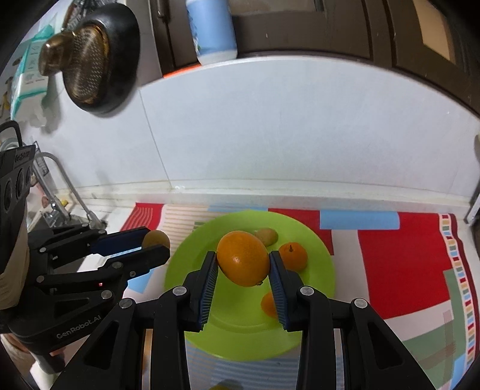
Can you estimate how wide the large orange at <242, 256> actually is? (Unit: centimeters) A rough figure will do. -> The span of the large orange at <242, 256> from edge to edge is 3 cm.
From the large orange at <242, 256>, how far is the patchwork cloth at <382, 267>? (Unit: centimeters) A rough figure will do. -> Going straight from the large orange at <242, 256> to the patchwork cloth at <382, 267> covers 23 cm.
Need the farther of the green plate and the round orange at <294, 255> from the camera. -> From the camera's viewpoint, the farther of the green plate and the round orange at <294, 255> is the round orange.
